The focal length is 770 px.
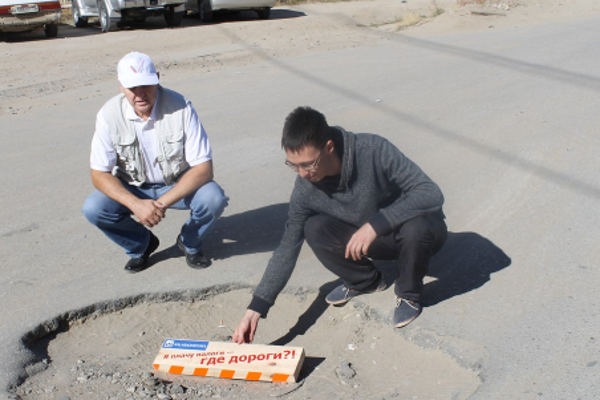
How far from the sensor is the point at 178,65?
500 inches

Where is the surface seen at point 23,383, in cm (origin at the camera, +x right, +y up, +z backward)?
(-132, -87, -365)

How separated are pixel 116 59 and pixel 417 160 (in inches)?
334

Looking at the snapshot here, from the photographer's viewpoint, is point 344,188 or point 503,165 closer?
point 344,188

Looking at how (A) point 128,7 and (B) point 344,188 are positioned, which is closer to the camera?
(B) point 344,188

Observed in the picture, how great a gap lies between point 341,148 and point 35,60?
38.0ft

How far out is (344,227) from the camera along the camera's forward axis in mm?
4014

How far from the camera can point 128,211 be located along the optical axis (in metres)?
4.71

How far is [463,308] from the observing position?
163 inches

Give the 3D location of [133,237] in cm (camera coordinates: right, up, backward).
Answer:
(-104, -23, -481)

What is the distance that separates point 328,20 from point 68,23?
7.07 meters

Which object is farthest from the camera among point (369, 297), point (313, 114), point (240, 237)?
point (240, 237)

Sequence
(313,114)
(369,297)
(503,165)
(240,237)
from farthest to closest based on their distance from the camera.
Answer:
(503,165) → (240,237) → (369,297) → (313,114)

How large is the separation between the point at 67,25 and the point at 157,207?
56.3ft

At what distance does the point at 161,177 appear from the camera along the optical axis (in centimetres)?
475

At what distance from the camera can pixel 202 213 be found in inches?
185

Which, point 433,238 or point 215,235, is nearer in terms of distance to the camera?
point 433,238

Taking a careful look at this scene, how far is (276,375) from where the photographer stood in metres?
3.62

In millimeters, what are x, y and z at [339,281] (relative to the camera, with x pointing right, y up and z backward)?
(235, -485, -4623)

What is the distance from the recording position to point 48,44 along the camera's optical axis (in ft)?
52.8

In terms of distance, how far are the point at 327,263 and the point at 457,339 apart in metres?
0.81

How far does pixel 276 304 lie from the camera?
4500 mm

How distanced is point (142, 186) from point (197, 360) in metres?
1.47
